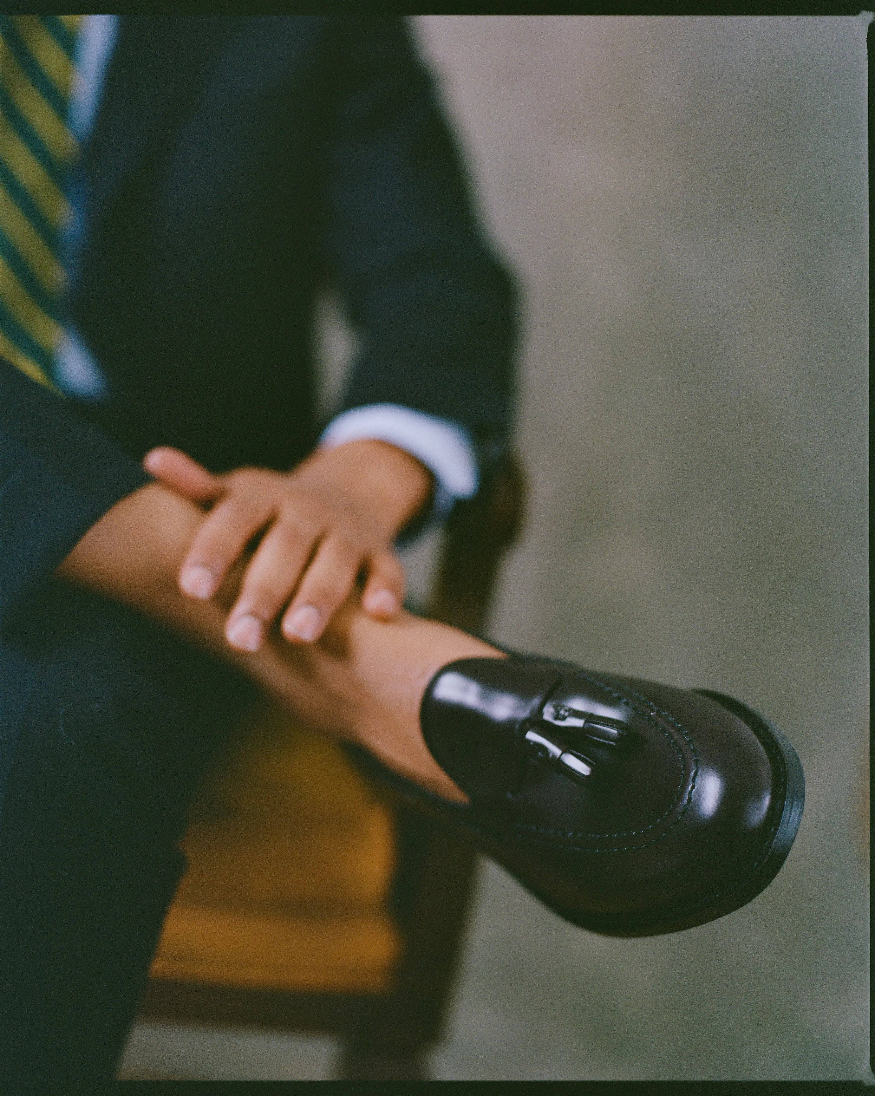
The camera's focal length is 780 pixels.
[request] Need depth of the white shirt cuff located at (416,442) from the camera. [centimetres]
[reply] 45.2 centimeters
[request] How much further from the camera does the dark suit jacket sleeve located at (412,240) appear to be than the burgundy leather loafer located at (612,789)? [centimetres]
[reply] 22.8 centimeters
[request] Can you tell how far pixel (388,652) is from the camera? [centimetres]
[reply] 34.4 centimeters
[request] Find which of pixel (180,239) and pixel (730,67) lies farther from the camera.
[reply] pixel (730,67)
